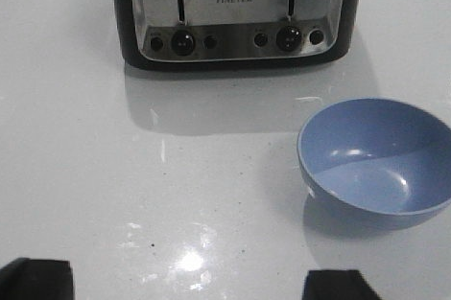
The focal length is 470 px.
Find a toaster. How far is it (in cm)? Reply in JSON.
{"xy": [177, 25], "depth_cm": 51.2}
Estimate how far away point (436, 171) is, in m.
0.407
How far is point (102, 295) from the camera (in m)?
0.380
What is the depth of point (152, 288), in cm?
38.2
